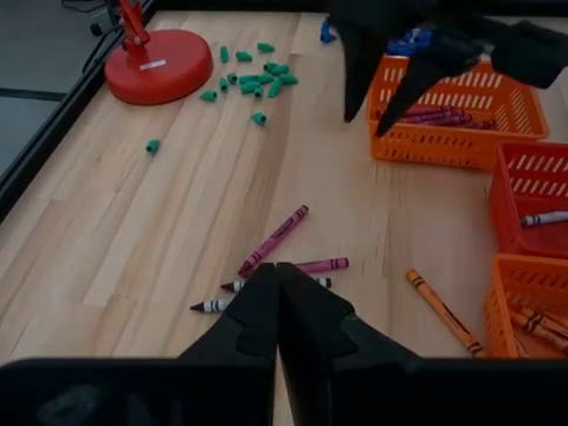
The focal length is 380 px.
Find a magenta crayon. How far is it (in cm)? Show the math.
Position in the image: (270, 244)
Edge pixels: (239, 274), (306, 207)
Span in the image = √((306 − 239)² + (274 − 207)²) = 95 px
Actual span ≈ 9.1 cm
Depth = focal length × actual span ÷ span in the image = 380 × 9.1 ÷ 95 = 36.4 cm
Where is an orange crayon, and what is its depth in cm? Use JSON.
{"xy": [565, 344], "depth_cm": 26.8}
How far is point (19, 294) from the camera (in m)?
0.35
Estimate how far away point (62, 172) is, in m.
0.44
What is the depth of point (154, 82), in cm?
48.5
